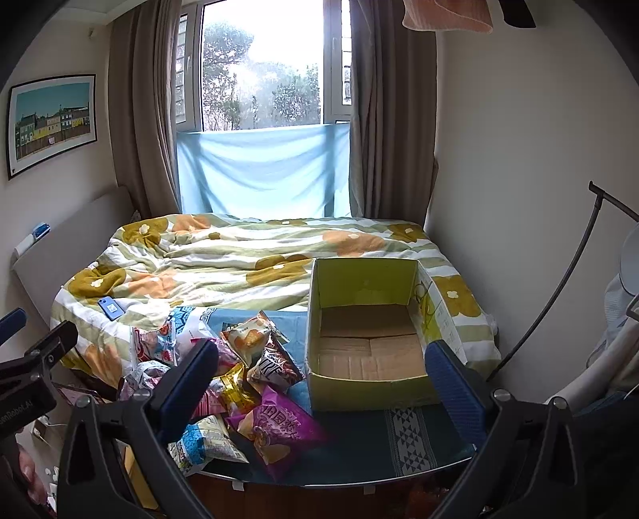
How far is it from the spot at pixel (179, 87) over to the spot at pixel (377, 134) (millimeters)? 1368 millimeters
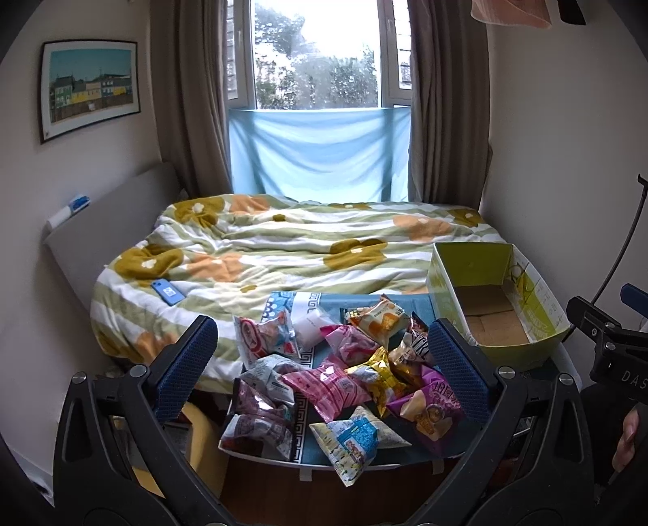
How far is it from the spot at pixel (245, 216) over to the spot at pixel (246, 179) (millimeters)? 419 millimeters
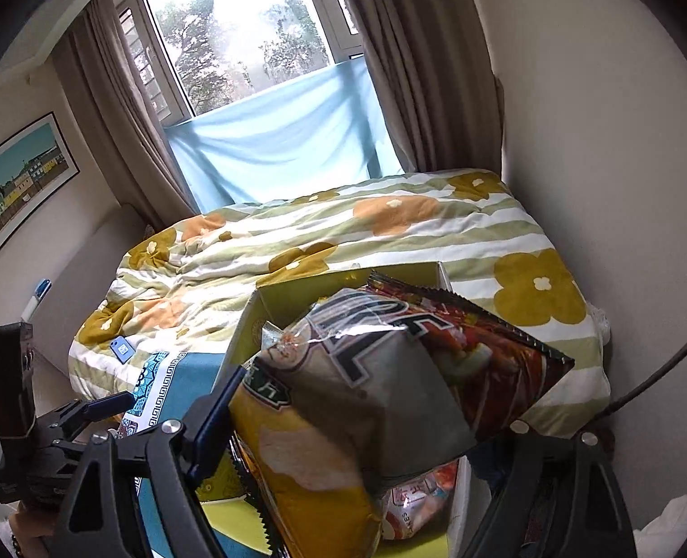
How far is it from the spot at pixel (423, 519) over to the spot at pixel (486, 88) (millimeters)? 1478 millimeters
